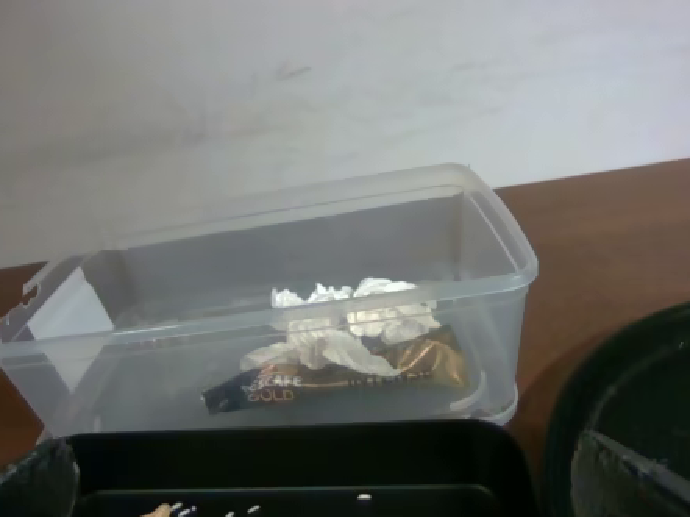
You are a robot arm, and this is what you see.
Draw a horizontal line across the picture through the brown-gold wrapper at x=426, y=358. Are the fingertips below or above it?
below
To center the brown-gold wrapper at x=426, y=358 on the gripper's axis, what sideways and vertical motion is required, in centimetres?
right by 5.9 cm / down by 10.2 cm
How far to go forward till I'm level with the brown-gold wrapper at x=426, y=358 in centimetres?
about 18.2 cm
